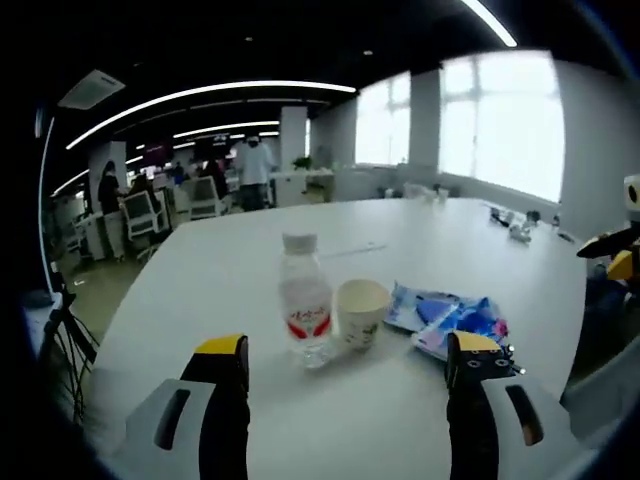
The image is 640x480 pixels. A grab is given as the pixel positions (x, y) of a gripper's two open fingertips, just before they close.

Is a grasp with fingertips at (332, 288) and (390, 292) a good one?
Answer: No

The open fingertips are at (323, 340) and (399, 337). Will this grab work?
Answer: No

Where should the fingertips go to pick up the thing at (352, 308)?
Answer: [[333, 306], [390, 322]]

